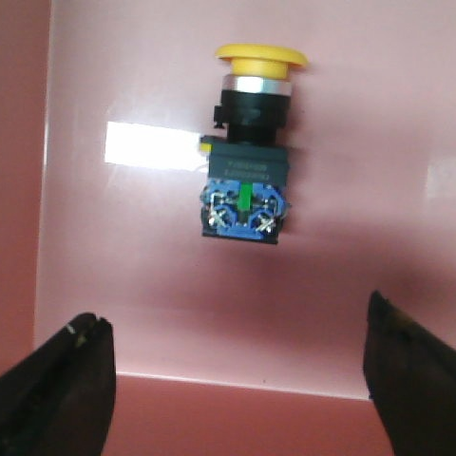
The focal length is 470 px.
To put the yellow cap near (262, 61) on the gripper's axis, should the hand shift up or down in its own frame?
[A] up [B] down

A

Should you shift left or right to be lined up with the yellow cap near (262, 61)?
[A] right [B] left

A

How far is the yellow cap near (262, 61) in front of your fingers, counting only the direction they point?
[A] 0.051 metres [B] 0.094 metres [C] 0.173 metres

B

